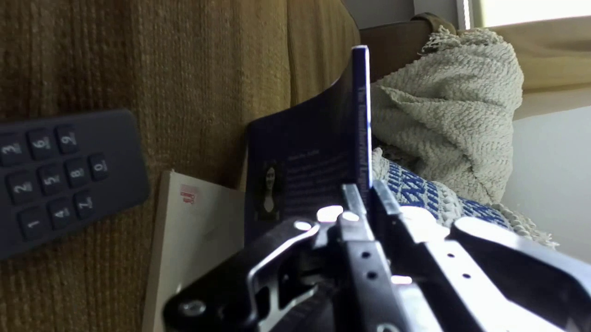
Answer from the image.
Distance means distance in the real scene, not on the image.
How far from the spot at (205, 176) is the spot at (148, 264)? 2.8 in
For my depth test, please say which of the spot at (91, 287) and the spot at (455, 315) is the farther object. the spot at (91, 287)
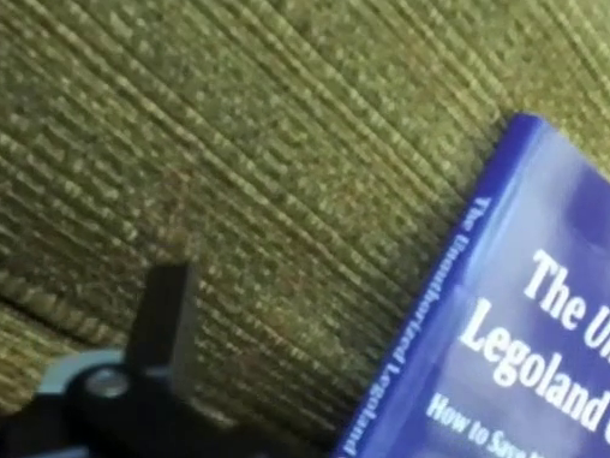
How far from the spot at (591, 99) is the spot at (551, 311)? 2.0 in
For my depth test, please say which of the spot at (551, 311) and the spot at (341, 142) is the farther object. the spot at (551, 311)
